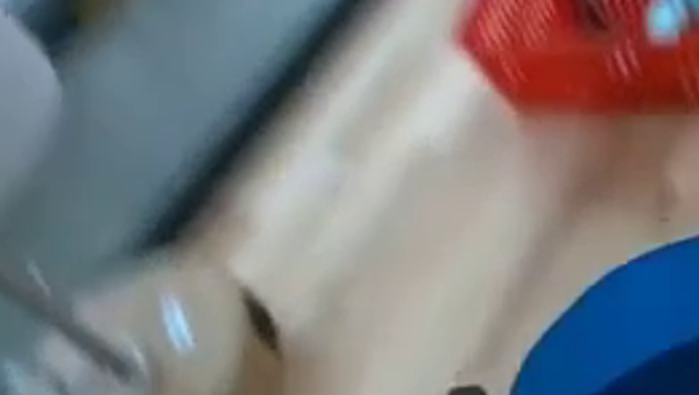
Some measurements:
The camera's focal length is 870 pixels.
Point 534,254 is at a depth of 406 mm.
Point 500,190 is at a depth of 444 mm.
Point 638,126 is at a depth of 427 mm.
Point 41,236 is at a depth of 2197 mm.
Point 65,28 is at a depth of 2832 mm.
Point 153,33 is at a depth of 2641 mm.
